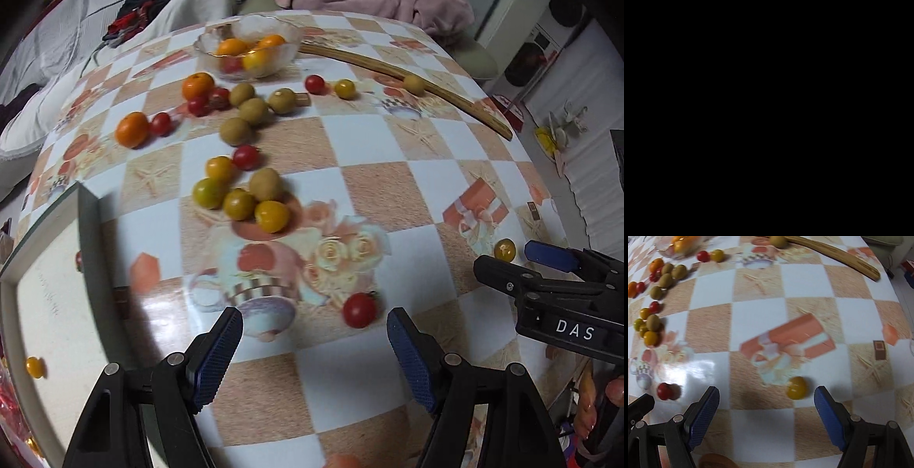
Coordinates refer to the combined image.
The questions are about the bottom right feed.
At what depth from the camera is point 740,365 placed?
0.504 feet

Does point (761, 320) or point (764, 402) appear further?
point (761, 320)

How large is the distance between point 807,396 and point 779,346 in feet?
0.199

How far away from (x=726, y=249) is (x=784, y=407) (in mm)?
264

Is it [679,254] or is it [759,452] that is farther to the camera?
[679,254]

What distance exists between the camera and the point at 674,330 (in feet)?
0.560

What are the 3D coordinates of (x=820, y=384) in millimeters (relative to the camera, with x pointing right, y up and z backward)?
(52, -34, -144)

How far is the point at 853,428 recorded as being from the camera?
0.065 m

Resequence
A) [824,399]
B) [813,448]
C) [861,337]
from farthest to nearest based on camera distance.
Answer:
[861,337]
[813,448]
[824,399]

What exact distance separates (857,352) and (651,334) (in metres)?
0.270

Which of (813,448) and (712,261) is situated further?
(712,261)

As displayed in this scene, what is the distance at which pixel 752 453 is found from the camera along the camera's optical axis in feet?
0.425

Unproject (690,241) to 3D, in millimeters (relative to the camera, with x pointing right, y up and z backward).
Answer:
(-145, 203, -182)

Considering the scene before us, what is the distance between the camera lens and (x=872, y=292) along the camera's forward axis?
16.8cm

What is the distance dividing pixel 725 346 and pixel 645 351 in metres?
0.145

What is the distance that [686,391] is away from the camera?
14.9cm

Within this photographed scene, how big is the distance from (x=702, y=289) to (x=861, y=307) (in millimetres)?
224

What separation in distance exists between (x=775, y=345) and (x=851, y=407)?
0.110 m

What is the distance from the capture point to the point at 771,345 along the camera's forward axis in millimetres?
157

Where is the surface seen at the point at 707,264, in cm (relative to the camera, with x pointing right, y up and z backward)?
(-10.5, 14.6, -19.8)

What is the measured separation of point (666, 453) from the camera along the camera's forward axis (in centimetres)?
12.7

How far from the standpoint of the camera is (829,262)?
7.30 inches

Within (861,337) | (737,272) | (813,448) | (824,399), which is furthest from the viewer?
(737,272)
